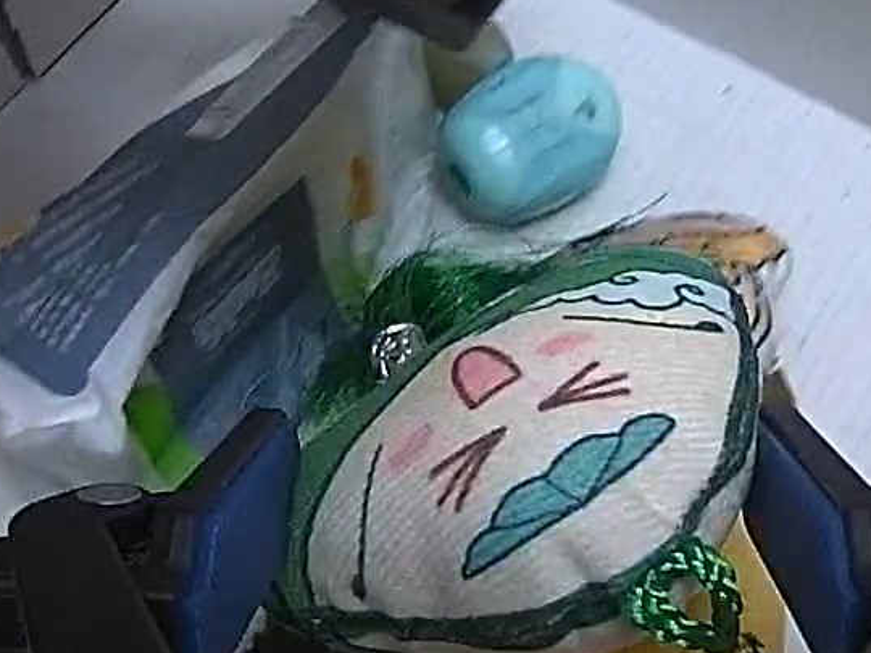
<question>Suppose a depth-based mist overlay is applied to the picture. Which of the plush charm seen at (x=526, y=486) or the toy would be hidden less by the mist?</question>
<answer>the plush charm</answer>
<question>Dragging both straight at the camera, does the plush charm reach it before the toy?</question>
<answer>yes</answer>
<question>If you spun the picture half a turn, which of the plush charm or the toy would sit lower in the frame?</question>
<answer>the toy</answer>
